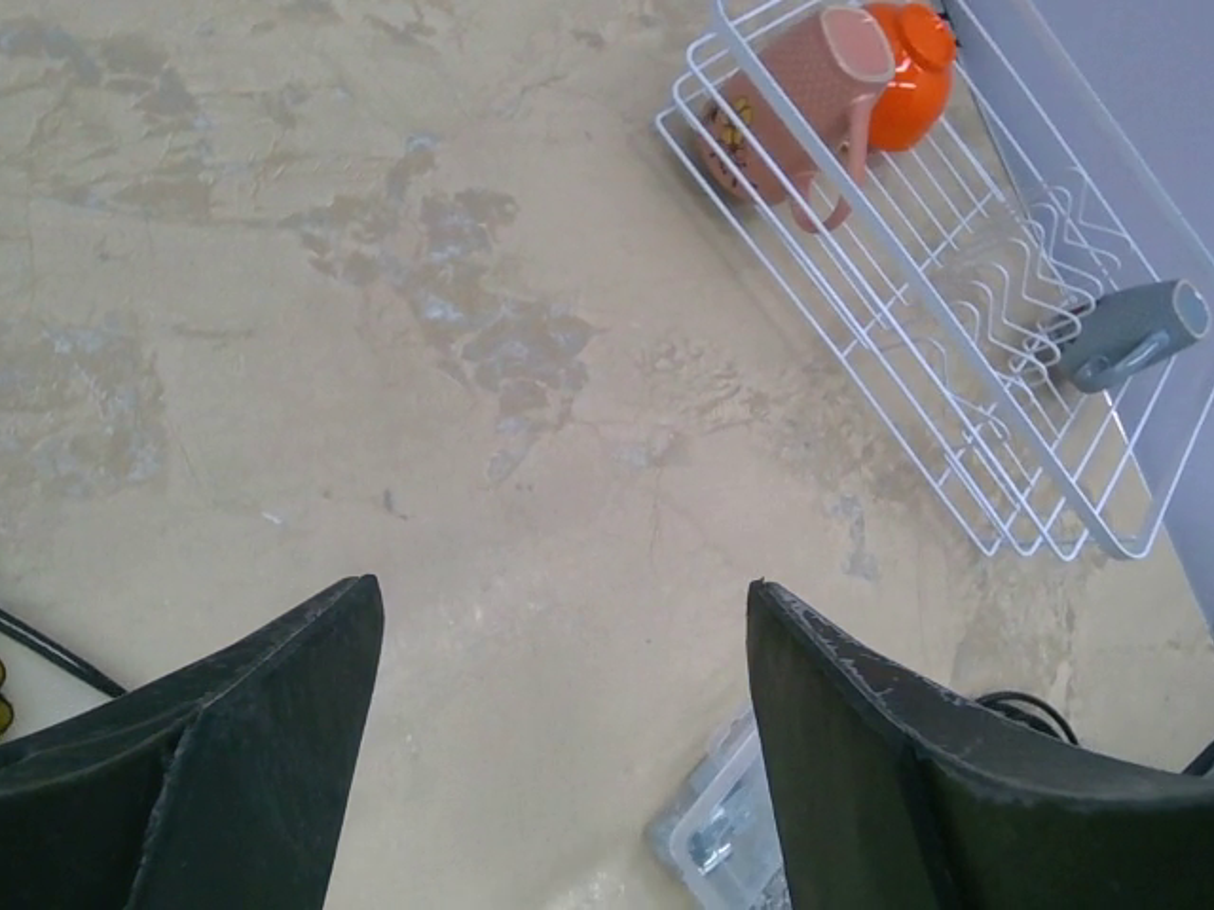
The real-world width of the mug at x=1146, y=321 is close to 0.064 metres.
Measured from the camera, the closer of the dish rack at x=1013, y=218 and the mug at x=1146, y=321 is the mug.
